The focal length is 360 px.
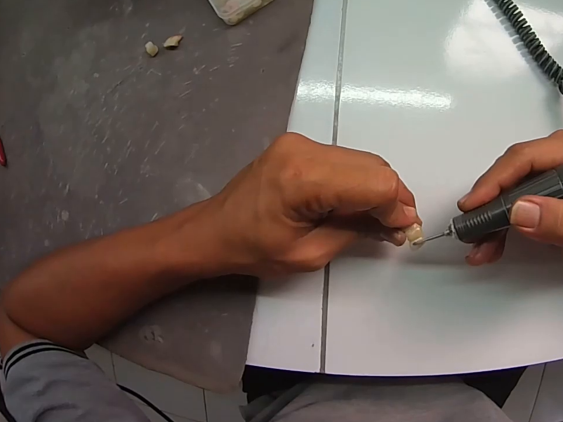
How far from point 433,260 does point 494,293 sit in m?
0.06

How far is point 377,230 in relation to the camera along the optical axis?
217mm

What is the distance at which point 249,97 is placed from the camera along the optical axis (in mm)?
270

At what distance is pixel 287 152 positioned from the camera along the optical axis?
0.19 m

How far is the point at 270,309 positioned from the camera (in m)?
0.28

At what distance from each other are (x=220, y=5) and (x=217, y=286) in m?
0.23

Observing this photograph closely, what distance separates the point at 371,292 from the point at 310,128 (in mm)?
134

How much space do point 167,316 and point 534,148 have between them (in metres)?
0.31

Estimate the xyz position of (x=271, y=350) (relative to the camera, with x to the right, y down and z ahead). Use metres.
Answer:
(-0.013, 0.116, 0.286)

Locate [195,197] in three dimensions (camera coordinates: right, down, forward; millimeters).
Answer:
(-70, -9, 286)

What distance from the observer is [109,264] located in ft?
0.80

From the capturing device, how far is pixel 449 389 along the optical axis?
1.175 ft

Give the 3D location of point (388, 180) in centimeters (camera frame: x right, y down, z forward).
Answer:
(5.3, -1.5, 17.4)

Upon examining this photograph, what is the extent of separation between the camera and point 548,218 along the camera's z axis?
0.15 meters

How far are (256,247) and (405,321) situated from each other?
0.456 feet

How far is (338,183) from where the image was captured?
0.18 meters

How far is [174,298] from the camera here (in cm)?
29.5
